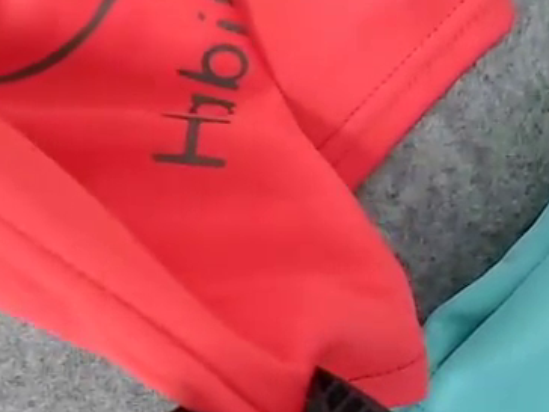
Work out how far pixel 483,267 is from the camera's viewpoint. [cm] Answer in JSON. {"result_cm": 21.3}
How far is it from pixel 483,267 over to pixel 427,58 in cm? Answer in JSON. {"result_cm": 6.8}
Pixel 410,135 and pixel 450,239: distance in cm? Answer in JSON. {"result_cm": 3.5}
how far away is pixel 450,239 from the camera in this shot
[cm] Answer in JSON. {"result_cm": 21.2}
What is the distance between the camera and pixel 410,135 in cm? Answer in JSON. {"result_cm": 21.0}
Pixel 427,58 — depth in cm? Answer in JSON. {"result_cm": 20.5}
